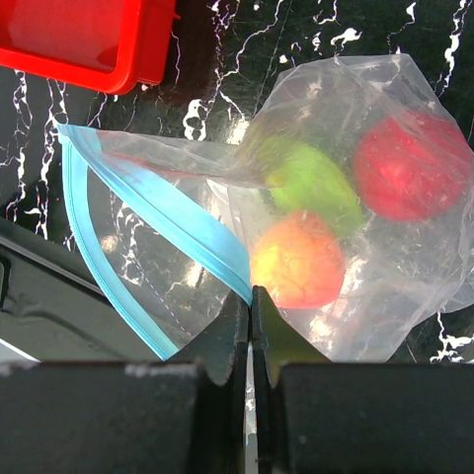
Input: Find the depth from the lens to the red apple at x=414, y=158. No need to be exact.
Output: about 327 mm
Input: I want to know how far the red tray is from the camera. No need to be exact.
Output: about 368 mm
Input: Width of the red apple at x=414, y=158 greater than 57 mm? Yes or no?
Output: yes
